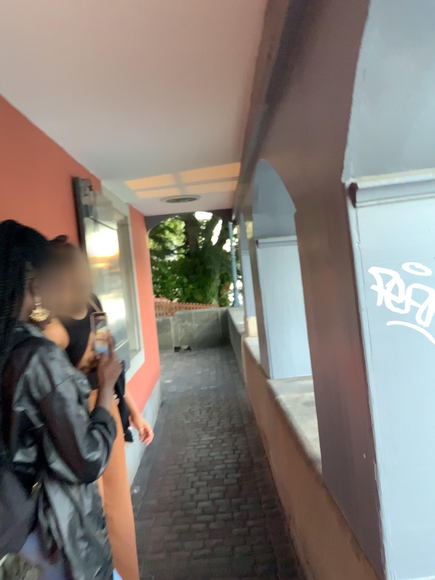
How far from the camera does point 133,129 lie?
232 centimetres

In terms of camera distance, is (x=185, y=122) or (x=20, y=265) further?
(x=185, y=122)

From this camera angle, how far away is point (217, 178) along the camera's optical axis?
12.1ft

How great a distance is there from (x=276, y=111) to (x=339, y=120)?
0.56 metres

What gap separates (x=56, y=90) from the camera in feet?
5.87

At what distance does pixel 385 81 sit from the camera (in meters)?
0.92

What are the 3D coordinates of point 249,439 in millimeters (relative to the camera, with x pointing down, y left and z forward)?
(1309, -275, 4090)

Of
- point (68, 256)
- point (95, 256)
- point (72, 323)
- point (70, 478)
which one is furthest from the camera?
point (95, 256)

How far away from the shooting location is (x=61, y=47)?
4.89 feet

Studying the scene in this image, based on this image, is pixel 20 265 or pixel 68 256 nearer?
pixel 20 265

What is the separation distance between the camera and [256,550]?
2.53m

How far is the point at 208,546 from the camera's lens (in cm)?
260

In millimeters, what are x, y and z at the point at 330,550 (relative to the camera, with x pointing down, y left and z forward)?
(829, -355, 1512)

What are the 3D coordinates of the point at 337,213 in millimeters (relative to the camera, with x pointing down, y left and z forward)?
(-167, -287, 1152)

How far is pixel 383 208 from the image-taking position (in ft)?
3.50

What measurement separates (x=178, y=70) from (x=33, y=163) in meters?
0.81

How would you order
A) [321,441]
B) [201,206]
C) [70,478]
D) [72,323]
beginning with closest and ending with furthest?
[70,478], [321,441], [72,323], [201,206]

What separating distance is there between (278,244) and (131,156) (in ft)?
3.56

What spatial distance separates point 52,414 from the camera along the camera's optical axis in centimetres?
109

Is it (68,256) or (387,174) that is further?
(68,256)

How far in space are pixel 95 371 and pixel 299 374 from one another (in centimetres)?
185

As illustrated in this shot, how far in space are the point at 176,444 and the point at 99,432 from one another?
3.12 meters

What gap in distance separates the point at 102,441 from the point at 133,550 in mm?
1668
